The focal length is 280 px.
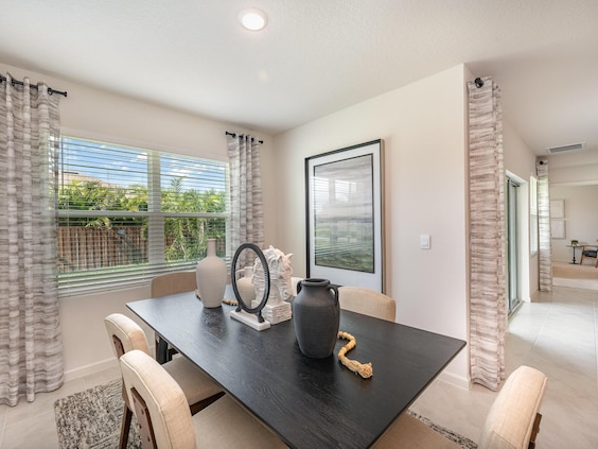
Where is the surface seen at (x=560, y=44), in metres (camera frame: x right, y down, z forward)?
(1.74, -1.20, 1.92)

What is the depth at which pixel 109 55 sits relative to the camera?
1943mm

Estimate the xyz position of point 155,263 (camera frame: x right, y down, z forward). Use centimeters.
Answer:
(-142, 39, 276)

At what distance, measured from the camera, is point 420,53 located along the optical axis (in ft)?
6.59

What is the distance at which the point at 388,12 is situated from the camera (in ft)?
5.24

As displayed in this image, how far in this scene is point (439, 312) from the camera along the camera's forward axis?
7.66 ft

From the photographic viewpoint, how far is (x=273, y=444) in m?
1.01

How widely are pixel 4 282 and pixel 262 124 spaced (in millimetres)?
2706

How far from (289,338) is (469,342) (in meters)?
1.66

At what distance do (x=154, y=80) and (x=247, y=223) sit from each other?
1686mm

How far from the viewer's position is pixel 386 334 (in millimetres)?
1364

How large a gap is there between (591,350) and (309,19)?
12.8 ft

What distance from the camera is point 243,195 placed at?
333 cm

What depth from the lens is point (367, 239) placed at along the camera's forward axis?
2.74 metres

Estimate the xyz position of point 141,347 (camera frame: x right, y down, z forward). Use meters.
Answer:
(-0.67, 0.52, 1.19)

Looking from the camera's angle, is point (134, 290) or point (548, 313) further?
point (548, 313)

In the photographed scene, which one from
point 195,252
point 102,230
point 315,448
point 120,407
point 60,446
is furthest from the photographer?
point 195,252

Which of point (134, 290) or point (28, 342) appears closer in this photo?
point (28, 342)

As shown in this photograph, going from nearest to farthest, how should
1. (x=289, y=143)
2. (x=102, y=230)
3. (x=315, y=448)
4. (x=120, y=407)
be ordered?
1. (x=315, y=448)
2. (x=120, y=407)
3. (x=102, y=230)
4. (x=289, y=143)

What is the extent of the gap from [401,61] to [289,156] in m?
1.79

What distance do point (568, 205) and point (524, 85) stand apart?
8.04 meters

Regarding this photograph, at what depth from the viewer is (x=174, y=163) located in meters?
2.92

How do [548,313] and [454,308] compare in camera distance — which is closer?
[454,308]
